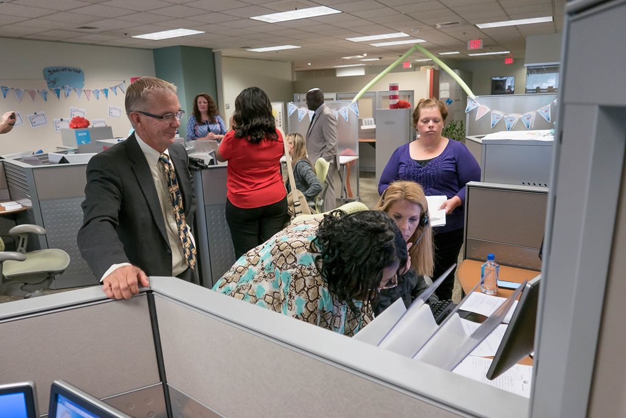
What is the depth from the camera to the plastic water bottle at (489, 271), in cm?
189.1
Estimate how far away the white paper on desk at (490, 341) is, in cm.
146.1
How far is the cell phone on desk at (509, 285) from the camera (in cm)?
192.7
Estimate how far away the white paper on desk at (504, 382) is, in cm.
124.6
